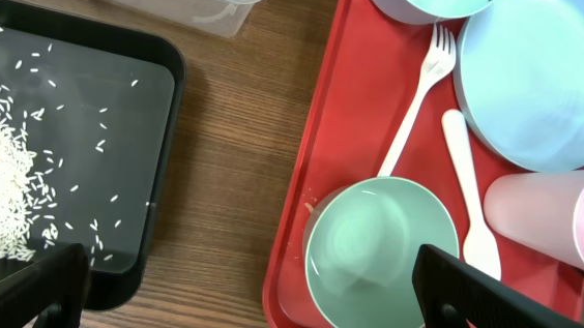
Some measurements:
how far till the fingertips are even with the white spoon seen at (479,245)
I need it in cm. Return JSON. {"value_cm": 15.6}
Give me the fingertip distance to the fork handle seen at (402,136). I need it in cm. Return JSON. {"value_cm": 23.5}
How far to the left or right of where the gripper is pointing is the pink cup (cm)? Return JSON. Count right as positive. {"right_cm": 21.7}
